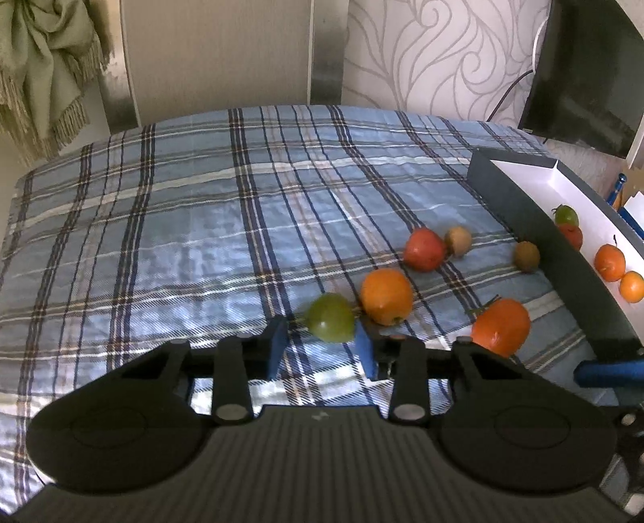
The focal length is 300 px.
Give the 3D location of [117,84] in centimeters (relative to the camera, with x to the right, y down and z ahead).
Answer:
(-31.0, -25.6, 32.5)

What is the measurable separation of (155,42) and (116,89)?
93 mm

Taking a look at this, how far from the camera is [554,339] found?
16.5cm

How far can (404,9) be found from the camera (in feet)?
1.31

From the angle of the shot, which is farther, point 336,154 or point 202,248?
point 336,154

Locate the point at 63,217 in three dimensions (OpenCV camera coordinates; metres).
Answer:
(-0.273, -0.038, 0.230)

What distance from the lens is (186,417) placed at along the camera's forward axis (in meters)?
0.05

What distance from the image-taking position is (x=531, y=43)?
46.5cm

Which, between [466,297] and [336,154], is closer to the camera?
[466,297]

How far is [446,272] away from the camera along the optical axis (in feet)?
0.69

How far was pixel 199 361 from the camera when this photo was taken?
0.280 ft

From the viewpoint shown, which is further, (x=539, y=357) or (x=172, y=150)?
(x=172, y=150)

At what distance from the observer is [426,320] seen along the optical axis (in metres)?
0.18

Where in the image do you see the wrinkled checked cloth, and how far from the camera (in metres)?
[169,241], 0.216 metres

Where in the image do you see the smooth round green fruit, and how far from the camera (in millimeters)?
(330,317), 155 millimeters

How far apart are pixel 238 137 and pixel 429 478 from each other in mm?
344

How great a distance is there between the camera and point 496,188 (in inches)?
10.43

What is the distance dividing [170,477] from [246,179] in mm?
268

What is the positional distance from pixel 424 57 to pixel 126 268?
0.60m
